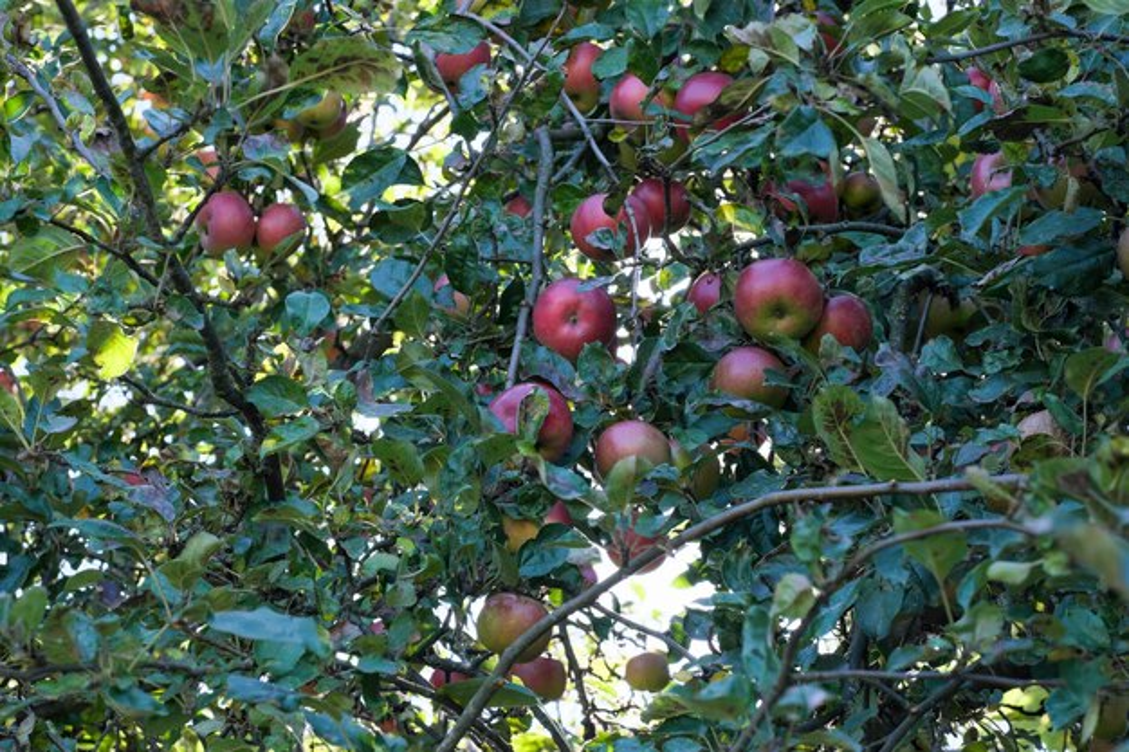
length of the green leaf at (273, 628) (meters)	0.08
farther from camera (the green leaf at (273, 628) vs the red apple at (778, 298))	red apple
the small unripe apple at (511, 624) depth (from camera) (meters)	1.94
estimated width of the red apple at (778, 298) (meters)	0.07
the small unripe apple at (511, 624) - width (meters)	0.06
